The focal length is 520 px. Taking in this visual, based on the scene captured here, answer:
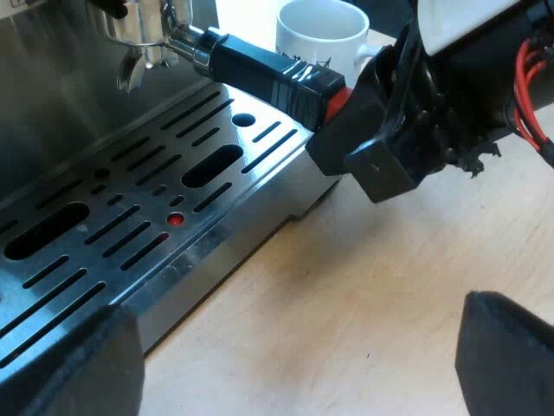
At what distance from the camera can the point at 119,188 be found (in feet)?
1.156

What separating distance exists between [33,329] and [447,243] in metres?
0.294

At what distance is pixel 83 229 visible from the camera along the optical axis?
1.066 ft

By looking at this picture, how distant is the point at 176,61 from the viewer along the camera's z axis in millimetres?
305

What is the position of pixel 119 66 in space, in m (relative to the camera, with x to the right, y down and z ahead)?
(-0.113, -0.106, 0.362)

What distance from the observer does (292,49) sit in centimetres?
44.7

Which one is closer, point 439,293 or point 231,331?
point 231,331

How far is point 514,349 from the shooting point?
0.094 m

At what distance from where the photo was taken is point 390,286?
380 mm

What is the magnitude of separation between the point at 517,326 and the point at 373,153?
10.1 cm

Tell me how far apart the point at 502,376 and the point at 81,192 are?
1.009ft

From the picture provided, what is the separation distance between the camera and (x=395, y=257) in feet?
1.308

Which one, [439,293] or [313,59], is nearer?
[439,293]

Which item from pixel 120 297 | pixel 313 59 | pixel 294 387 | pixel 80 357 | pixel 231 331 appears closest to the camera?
pixel 80 357

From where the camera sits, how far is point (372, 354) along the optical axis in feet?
1.118

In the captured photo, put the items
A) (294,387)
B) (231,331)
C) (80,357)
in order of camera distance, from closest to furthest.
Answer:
(80,357) < (294,387) < (231,331)

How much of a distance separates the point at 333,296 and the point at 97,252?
0.160m

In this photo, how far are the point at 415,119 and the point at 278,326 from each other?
0.196 m

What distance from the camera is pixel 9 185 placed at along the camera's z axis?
334mm

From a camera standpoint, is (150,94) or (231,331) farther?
(150,94)

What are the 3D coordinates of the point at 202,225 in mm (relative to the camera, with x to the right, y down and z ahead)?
(-52, 3, 334)

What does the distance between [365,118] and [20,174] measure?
9.08 inches

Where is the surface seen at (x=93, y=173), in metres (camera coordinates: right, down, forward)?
(-0.130, -0.032, 0.360)
